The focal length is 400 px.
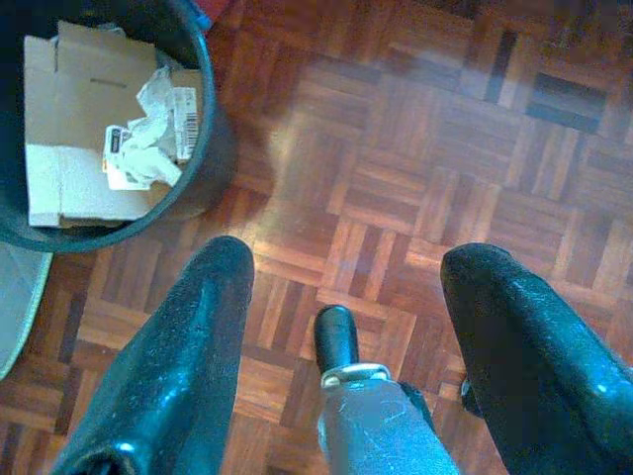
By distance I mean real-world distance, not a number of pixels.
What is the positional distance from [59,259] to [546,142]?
33.35 inches

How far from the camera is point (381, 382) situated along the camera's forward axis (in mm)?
374

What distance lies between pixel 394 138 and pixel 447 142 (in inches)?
3.56

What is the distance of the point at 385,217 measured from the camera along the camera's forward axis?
673 millimetres

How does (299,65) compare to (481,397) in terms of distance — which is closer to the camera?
(481,397)

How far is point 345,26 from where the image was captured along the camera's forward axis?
67.1 cm

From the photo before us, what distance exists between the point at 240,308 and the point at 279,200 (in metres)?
0.59

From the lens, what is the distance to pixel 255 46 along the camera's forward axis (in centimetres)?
67.1

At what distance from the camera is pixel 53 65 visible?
0.49 meters

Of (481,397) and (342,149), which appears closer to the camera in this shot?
(481,397)

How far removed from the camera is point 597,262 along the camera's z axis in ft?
2.21

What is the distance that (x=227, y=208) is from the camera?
26.47 inches

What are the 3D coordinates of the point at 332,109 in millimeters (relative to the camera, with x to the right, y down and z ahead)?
(23, -218, 672)

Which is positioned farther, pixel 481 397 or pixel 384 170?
pixel 384 170

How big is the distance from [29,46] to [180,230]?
0.31 meters

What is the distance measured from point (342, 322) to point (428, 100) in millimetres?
396

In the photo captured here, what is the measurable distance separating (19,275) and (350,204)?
1.731 ft

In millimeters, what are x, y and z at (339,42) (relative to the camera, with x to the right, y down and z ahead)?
(35, -331, 671)

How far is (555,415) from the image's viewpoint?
5.9 centimetres

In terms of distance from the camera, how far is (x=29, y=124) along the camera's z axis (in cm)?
49.1

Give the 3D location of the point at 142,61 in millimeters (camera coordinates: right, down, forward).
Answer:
(-235, -237, 532)
